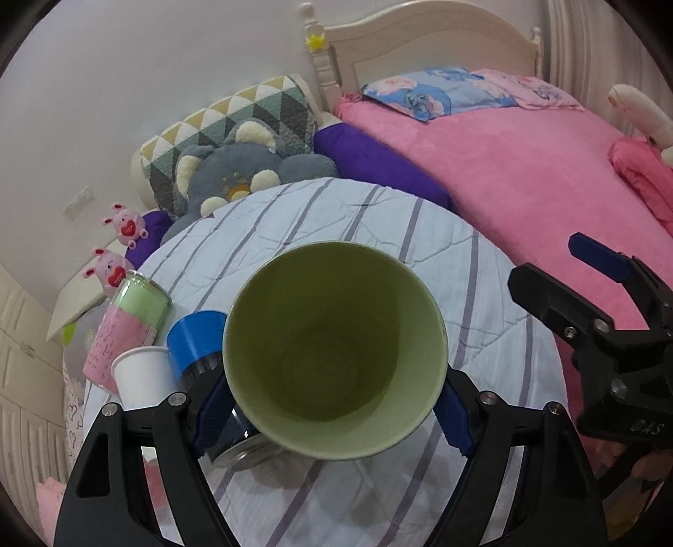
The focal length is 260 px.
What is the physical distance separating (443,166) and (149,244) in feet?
2.817

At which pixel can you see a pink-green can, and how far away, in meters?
[126,328], 0.195 meters

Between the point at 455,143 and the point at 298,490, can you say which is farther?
the point at 455,143

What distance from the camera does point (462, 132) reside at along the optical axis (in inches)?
24.91

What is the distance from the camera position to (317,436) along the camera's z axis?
0.085m

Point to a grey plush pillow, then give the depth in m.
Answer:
(248, 177), 0.724 m

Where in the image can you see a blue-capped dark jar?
(198, 349)

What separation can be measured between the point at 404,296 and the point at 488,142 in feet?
2.486

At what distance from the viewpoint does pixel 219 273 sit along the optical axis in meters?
0.278

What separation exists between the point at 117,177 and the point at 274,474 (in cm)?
125.3

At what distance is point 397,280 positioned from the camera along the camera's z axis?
0.099 m

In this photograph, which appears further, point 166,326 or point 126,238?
point 126,238

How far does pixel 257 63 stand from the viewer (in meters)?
0.721

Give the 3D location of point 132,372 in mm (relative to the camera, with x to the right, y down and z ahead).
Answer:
(-155, 74, 149)

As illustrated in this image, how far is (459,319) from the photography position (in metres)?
0.185

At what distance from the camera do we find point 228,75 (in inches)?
28.22

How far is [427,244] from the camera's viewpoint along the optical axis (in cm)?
23.4

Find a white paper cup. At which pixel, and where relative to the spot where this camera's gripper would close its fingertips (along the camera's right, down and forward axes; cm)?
(143, 377), offset (-14.3, 4.2, 2.0)

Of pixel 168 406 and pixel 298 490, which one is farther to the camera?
pixel 298 490

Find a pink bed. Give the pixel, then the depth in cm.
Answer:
(526, 177), 46.9 cm

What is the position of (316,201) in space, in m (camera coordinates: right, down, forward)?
(-0.017, -0.092, 0.309)

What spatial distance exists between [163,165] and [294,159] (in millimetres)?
489

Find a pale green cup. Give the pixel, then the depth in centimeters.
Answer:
[335, 354], 14.1 centimeters
